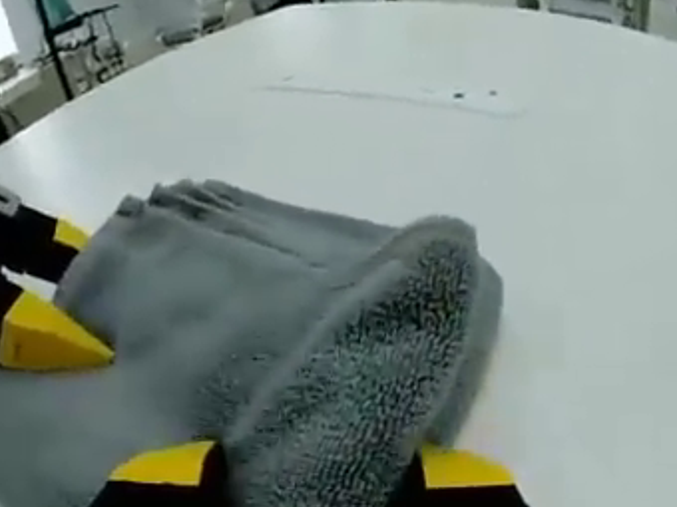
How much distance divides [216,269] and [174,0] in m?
3.694

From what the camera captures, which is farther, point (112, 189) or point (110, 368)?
point (112, 189)

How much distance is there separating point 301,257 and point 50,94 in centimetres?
234.1

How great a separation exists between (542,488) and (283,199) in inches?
8.17

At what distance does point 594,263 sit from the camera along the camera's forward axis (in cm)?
18.1

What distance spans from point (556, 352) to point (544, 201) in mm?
105

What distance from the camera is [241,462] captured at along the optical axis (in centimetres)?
9.9

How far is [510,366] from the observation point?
148 mm

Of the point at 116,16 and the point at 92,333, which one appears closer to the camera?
the point at 92,333

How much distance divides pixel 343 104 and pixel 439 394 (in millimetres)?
316

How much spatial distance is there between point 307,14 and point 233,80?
1.605 feet

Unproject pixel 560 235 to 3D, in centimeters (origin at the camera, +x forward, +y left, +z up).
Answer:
(19.9, -11.7, 1.0)

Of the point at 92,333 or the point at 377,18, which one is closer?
the point at 92,333

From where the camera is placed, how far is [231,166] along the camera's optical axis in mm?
301

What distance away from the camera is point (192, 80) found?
53.3cm

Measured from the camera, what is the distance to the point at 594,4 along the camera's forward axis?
1695 millimetres

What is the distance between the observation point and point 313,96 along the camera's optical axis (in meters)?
0.393

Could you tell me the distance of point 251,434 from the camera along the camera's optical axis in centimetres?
10.3

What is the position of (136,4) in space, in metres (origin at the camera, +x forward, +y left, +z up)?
(3.689, 2.171, 2.810)

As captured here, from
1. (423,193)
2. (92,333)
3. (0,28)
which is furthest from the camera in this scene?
(0,28)

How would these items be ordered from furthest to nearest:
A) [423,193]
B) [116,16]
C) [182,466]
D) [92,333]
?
[116,16]
[423,193]
[92,333]
[182,466]

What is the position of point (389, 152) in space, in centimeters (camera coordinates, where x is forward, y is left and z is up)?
(28.4, -3.6, 7.0)

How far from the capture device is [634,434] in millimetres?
115
